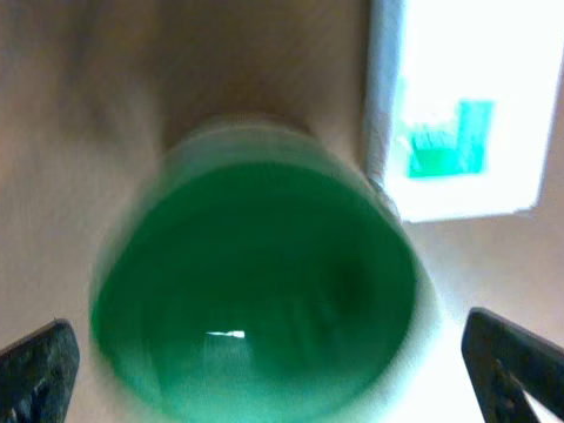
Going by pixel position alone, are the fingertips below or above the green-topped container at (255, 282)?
below

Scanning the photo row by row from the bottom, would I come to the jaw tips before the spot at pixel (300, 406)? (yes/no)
no

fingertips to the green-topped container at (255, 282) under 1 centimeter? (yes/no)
no

